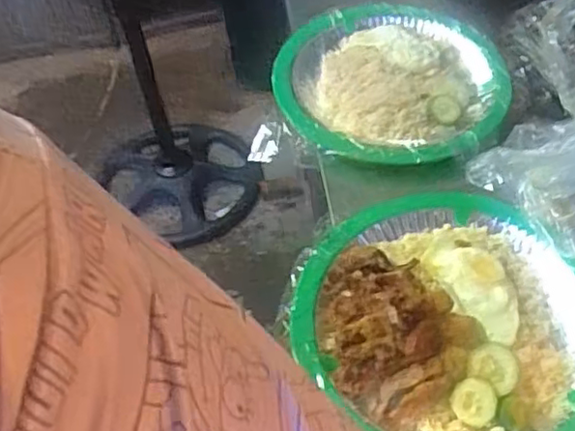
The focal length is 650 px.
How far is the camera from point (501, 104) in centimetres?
63.9

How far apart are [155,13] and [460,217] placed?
64.43 inches

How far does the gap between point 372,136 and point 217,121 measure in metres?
1.276

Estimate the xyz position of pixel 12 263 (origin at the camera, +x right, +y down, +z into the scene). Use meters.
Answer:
(-0.058, 0.010, 0.154)

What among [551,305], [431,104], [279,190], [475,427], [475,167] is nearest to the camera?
[475,427]

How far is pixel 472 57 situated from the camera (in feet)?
2.344

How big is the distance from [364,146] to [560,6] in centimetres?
30.0

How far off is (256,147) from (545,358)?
1.133 ft

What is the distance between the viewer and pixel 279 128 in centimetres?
66.9

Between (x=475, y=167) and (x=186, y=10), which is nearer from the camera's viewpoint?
(x=475, y=167)

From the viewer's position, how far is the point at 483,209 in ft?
1.885

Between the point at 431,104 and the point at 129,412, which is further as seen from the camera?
the point at 431,104

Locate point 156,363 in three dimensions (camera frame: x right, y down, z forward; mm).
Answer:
(-32, 38, 177)

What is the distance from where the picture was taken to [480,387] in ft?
1.531

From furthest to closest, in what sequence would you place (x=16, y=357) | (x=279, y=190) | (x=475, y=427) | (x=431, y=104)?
(x=279, y=190) > (x=431, y=104) > (x=475, y=427) > (x=16, y=357)

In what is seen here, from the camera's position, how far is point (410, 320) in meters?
0.489

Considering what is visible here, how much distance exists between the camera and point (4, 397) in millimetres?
152

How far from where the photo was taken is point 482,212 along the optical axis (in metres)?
0.574

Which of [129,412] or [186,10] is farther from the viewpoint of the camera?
[186,10]

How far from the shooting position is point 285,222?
5.244ft

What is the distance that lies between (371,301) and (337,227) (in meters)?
0.075

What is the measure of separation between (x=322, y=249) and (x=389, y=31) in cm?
32.1

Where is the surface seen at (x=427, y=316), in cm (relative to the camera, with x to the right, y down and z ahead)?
(10.8, 7.7, 48.9)
